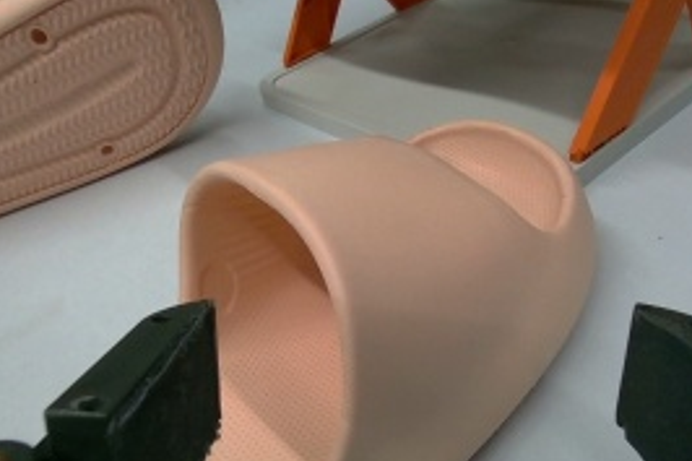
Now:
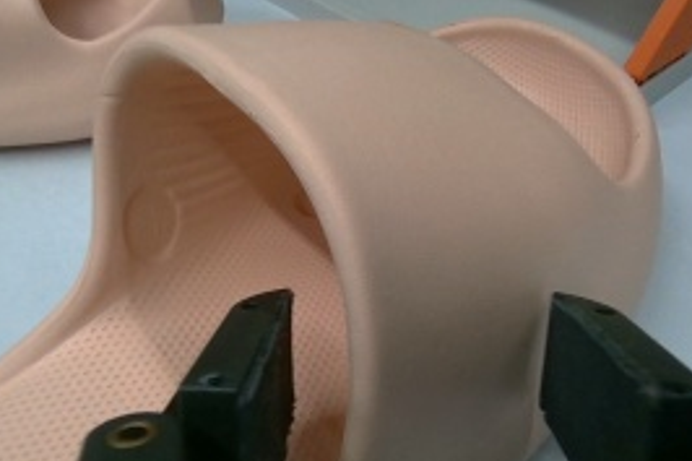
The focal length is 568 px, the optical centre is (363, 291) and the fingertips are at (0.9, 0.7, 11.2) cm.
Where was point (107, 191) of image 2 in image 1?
[189, 267]
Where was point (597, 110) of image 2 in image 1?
[536, 181]
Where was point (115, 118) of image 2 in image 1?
[193, 220]
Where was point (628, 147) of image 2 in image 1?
[558, 205]
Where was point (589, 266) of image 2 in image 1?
[527, 298]
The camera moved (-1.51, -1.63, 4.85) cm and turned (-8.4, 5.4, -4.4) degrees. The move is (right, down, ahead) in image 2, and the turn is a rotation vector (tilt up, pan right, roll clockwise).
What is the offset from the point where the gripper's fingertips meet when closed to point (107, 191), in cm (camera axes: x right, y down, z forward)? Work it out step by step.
Match in image 1: (189, 267)
Lens distortion: small
With the camera's turn undone = (189, 267) rotated by (8.4, -5.4, 4.4) degrees = (130, 164)
Disparity in y = 164 - 191 = -27 px
Pixels from centre = 164 - 291 = -127 px
Depth = (focal length · move down - pixels from centre · move ahead) / disparity = (568 · (-1.63) - (-127) · 4.85) / (-27) = (-925.84 - (-615.95)) / (-27) = -309.89 / (-27) = 11.5 cm
Right of the camera = (x - centre x) · depth / focal length = (107 - 363) · 11.5 / 568 = -5.2 cm
Down from the camera = (y - centre y) · depth / focal length = (191 - 291) · 11.5 / 568 = -2.0 cm
Offset = (right, down, depth) - fingertips = (-5.2, -2.0, 11.5) - (0.9, 0.7, 11.2) = (-6.1, -2.7, 0.3) cm
Between the fingers? no
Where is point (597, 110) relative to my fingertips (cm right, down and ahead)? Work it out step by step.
Match in image 1: (536, 181)
Lens distortion: small
With the camera's turn undone = (536, 181) rotated by (8.4, -5.4, 4.4) degrees = (496, 107)
Disparity in x = 496 - 597 = -101 px
Pixels from centre = 496 - 363 = 133 px
Depth = (focal length · move right - pixels from centre · move ahead) / disparity = (568 · (-1.51) - 133 · 4.85) / (-101) = (-857.68 - 645.05) / (-101) = -1502.73 / (-101) = 14.9 cm
Right of the camera = (x - centre x) · depth / focal length = (597 - 363) · 14.9 / 568 = 6.1 cm
Down from the camera = (y - centre y) · depth / focal length = (110 - 291) · 14.9 / 568 = -4.7 cm
Offset = (right, down, depth) - fingertips = (6.1, -4.7, 14.9) - (0.9, 0.7, 11.2) = (5.2, -5.4, 3.7) cm
Between the fingers? no
